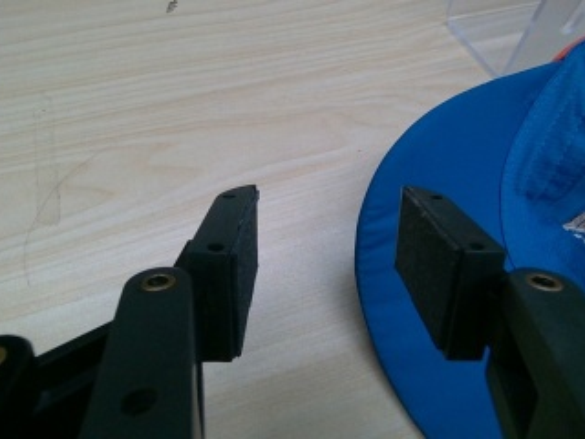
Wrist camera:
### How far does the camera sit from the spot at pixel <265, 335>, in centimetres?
15.2 cm

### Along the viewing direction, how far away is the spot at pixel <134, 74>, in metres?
0.229 m

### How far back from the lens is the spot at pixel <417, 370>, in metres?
0.142 m

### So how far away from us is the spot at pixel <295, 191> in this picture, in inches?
7.4 in

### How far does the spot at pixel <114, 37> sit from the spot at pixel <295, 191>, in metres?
0.161 m

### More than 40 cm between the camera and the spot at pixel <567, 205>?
no

